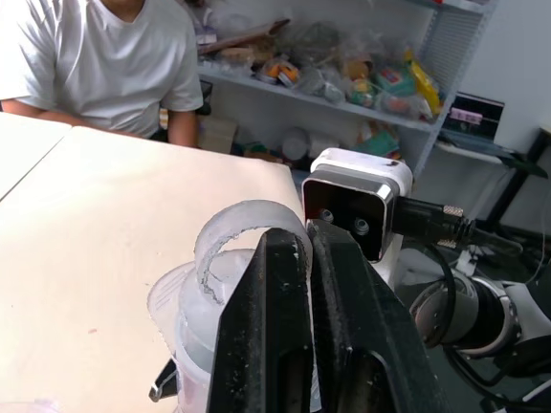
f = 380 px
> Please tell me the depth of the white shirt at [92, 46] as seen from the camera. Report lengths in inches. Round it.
Close to 32 in.
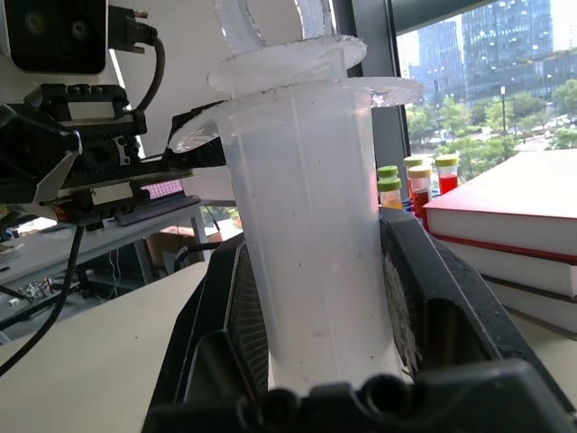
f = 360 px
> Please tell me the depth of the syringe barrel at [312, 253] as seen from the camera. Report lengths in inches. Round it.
Close to 3 in.
